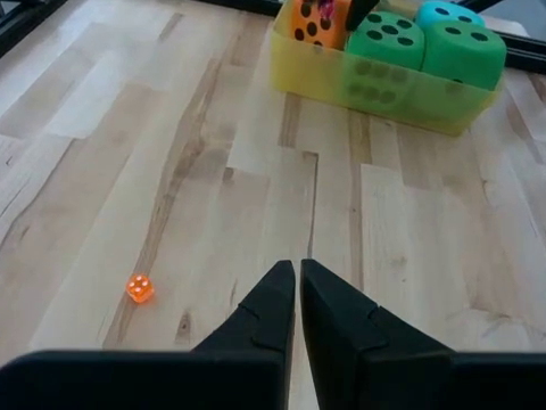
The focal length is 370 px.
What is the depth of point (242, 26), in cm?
52.2
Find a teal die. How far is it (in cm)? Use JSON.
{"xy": [429, 17], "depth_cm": 42.3}
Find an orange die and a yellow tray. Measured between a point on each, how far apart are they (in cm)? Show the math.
Orange die: pixel (319, 30), depth: about 40.7 cm
Yellow tray: pixel (387, 90), depth: about 40.4 cm
Gap in the image plane: about 10.1 cm
Depth gap = 40.7 - 40.4 = 0.3 cm
Distance = sqrt(gap in the image plane^2 + depth gap^2) = sqrt(10.1^2 + 0.3^2) = 10.1 cm
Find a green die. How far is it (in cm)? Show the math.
Pixel: (387, 39)
Edges: (357, 30), (424, 46)
Span in pixels = sqrt((424 - 357)^2 + (46 - 30)^2) = 69 px
Real span: about 7.2 cm
Depth = focal length * real span / span in pixels = 370 * 7.2 / 69 = 38.6 cm
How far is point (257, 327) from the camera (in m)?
0.07
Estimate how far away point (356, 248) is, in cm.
31.3
